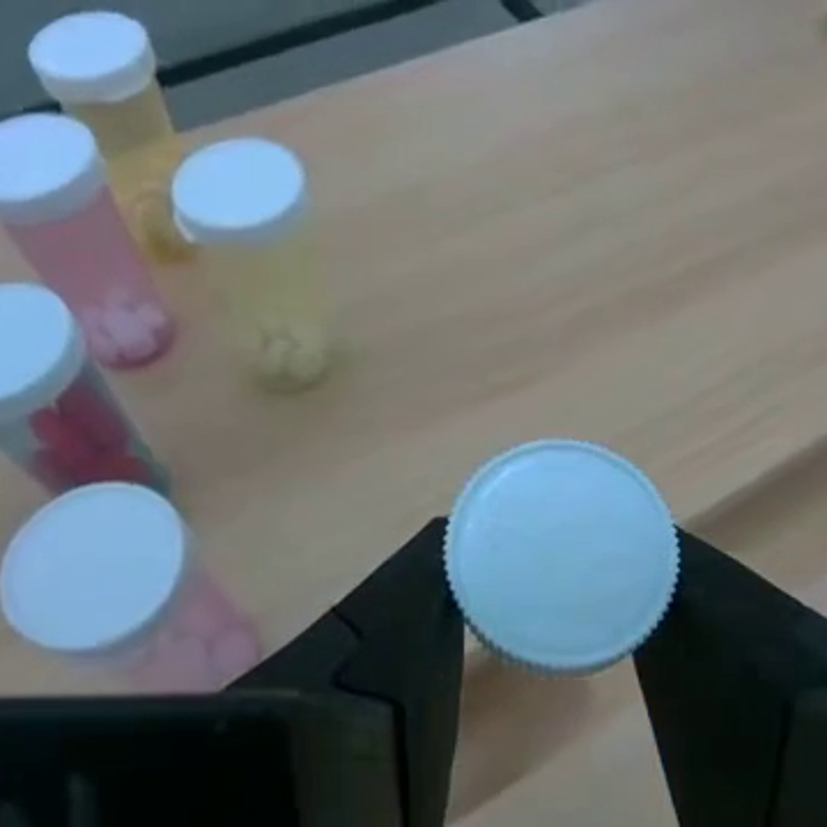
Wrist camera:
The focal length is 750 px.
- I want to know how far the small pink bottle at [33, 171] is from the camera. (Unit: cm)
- about 14.6 centimetres
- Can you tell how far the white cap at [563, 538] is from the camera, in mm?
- about 83 millimetres
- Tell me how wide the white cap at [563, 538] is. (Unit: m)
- about 0.026 metres
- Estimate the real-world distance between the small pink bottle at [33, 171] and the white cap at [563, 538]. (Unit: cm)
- about 13.2 centimetres
